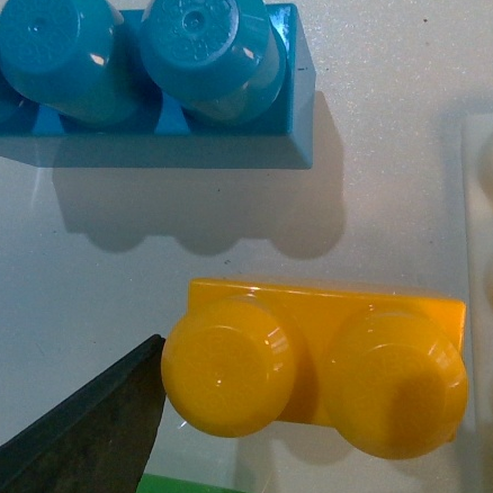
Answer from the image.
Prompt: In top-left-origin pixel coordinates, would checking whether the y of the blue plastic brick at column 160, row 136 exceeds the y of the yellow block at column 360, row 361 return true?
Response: No.

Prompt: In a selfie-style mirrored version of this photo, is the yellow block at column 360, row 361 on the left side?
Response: Yes.

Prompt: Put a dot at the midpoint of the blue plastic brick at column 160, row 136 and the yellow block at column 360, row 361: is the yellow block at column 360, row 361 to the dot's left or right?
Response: Right.

